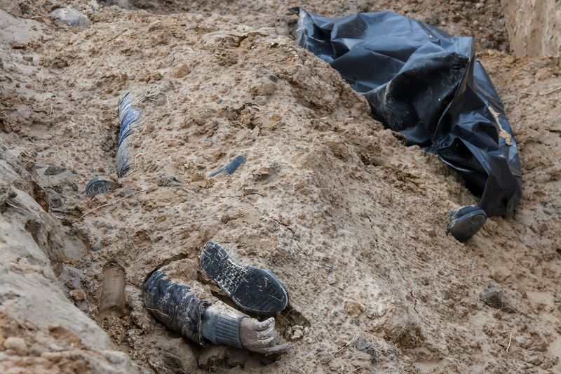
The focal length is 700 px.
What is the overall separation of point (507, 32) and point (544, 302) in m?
3.02

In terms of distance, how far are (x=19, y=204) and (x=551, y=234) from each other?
9.36 feet

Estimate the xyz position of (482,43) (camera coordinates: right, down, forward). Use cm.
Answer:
(162, -115, 559)

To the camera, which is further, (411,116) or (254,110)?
(411,116)

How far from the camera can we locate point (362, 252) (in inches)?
110

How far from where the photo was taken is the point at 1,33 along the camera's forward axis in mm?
4402

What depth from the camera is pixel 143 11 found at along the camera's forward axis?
4.82 m

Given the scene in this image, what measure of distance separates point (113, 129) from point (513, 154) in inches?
91.8

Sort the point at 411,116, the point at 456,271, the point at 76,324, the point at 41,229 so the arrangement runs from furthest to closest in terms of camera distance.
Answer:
the point at 411,116 > the point at 456,271 > the point at 41,229 > the point at 76,324

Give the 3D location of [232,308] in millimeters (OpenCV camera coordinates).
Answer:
(-161, 407, 2344)

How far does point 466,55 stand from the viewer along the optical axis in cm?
409

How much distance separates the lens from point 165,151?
3.28m

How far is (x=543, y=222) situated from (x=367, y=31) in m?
1.76

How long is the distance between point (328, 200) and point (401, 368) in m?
0.82

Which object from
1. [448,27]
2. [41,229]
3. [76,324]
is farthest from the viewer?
[448,27]

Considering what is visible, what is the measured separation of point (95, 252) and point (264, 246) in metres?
0.64

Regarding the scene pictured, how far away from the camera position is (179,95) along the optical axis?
3.71 meters

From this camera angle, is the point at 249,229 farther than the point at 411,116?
No

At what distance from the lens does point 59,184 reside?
3053 mm

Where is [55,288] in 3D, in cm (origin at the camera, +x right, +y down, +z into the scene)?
(-60, 27, 186)

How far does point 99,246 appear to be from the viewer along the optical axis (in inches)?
106

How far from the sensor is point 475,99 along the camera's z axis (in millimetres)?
4105

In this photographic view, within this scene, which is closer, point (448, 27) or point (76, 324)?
point (76, 324)
